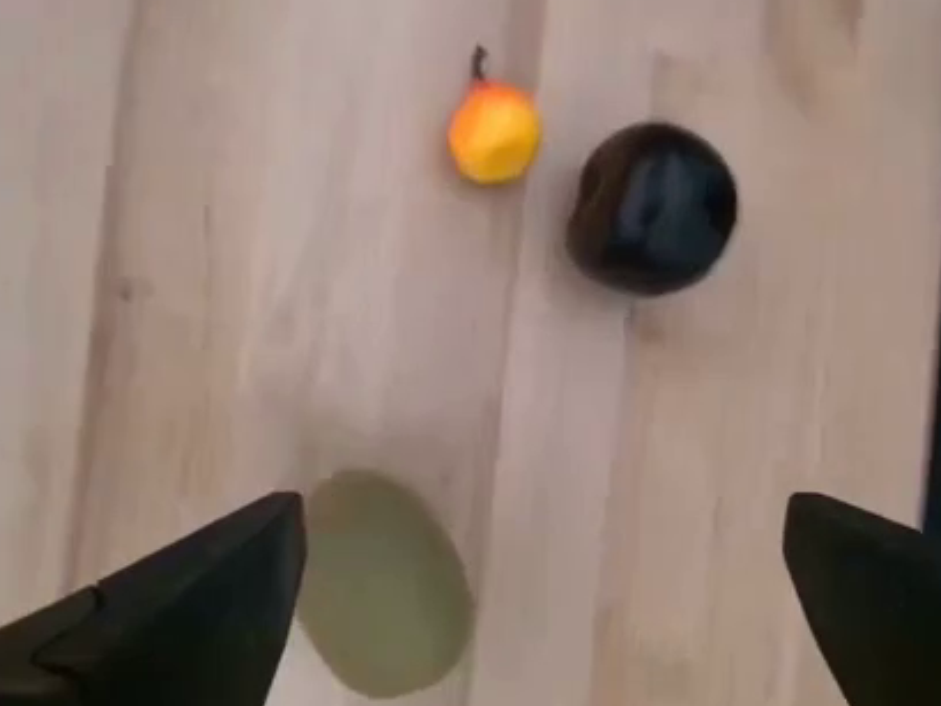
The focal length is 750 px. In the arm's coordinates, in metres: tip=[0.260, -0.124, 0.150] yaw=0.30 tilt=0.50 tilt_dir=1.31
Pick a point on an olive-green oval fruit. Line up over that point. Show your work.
Olive-green oval fruit: at (383, 582)
Going straight down, the gripper lands at: (394, 488)
Error right in the image ~ -0.008 m
Error up in the image ~ -0.027 m
Image right, in the arm's axes = (cos(yaw), sin(yaw)) = (cos(0.30), sin(0.30)) = (0.955, 0.296)
Image up, in the arm's axes = (-sin(yaw), cos(yaw)) = (-0.296, 0.955)
Move = error right * image right + error up * image up = -0.008 * (0.955, 0.296) + (-0.027) * (-0.296, 0.955) = (0.000, -0.028) m
New position = tip + move = (0.260, -0.124) + (0.000, -0.028) = (0.260, -0.152) m
Length of the move = sqrt(0.000**2 + (-0.028)**2) = 0.028 m
Lined up already (within 0.02 m)? 0.028 >= 0.02, so no
